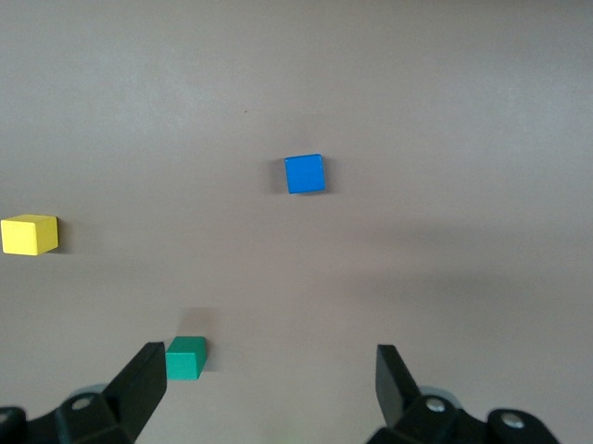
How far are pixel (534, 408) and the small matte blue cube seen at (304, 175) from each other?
57.9 centimeters
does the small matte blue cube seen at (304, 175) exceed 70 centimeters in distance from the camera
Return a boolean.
False
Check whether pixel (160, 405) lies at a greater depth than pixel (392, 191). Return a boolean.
True
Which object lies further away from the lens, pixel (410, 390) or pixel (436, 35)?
Pixel (436, 35)
